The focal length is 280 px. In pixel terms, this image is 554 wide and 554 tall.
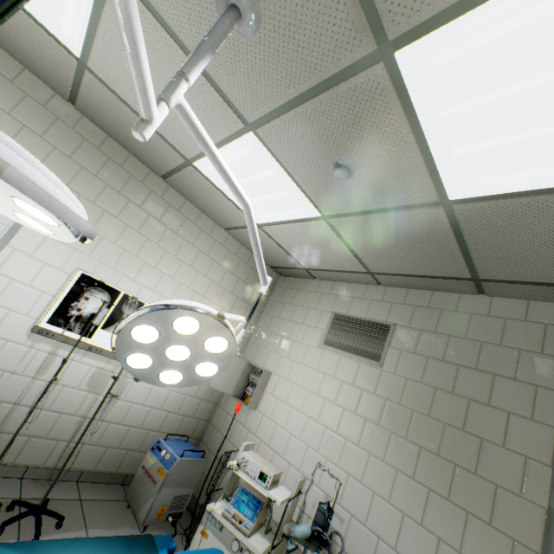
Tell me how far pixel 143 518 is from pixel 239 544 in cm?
115

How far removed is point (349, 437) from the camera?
8.81 feet

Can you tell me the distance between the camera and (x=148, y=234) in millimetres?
3254

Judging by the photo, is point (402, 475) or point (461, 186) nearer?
point (461, 186)

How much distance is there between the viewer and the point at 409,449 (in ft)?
7.66

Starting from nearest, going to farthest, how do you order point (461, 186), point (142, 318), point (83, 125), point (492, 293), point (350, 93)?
1. point (142, 318)
2. point (350, 93)
3. point (461, 186)
4. point (492, 293)
5. point (83, 125)

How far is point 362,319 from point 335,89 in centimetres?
243

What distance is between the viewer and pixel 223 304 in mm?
3990

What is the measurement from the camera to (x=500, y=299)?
2.47m

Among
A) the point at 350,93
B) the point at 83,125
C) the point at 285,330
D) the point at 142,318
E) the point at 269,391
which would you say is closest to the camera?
the point at 142,318

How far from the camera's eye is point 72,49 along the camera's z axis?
202 cm

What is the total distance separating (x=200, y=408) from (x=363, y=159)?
145 inches

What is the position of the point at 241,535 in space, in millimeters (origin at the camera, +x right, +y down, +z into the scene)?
(-271, 1997, 2141)

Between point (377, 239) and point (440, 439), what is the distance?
5.65ft

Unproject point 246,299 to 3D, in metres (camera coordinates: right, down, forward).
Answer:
(-0.47, 0.35, 4.25)

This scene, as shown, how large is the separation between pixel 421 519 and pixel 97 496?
10.1ft

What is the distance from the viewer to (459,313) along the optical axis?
2.63 meters

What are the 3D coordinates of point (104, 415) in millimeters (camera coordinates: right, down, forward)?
(-1918, 1533, 3076)

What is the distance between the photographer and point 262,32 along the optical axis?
135cm

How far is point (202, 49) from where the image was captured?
3.84 ft

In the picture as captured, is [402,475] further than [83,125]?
No

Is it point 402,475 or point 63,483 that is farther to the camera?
point 63,483

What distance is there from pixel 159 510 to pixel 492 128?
3.99 metres
